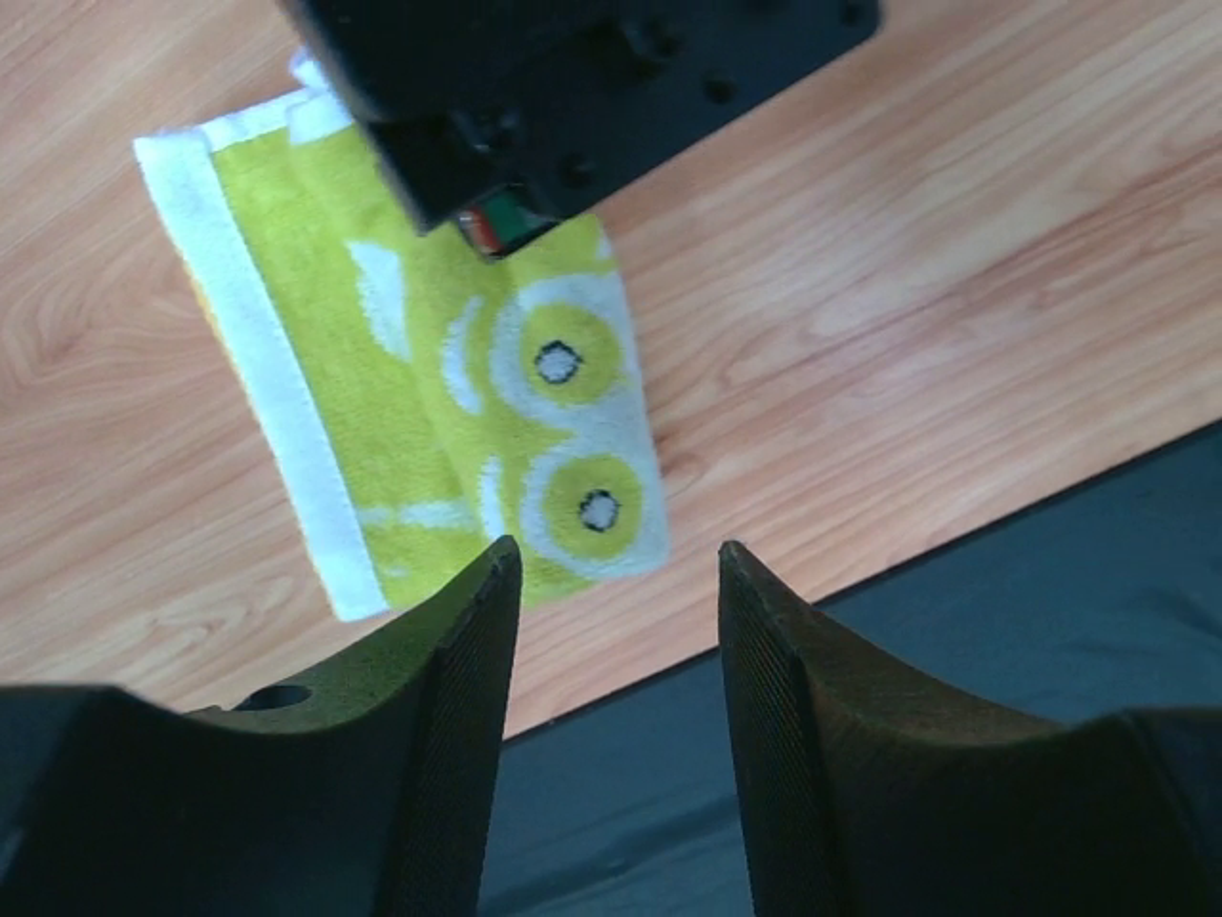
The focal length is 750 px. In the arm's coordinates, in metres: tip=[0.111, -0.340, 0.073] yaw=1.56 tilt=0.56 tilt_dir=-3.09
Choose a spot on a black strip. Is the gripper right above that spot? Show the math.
Black strip: at (993, 631)
Where the gripper would land: (627, 484)
Gap right in the picture ≈ 0.110 m
Gap up in the picture ≈ -0.050 m
Picture right, in the arm's axes = (cos(yaw), sin(yaw)) = (cos(1.56), sin(1.56)) = (0.011, 1.000)
Picture up, in the arm's axes = (-sin(yaw), cos(yaw)) = (-1.000, 0.011)
Move = gap right × picture right + gap up × picture up = 0.110 × (0.011, 1.000) + (-0.050) × (-1.000, 0.011) = (0.051, 0.109) m
Goal = tip + move = (0.111, -0.340) + (0.051, 0.109) = (0.162, -0.231) m
Length of the move = √(0.051² + 0.109²) = 0.120 m
Lined up (within 0.02 m)? 0.120 ≥ 0.02, so no
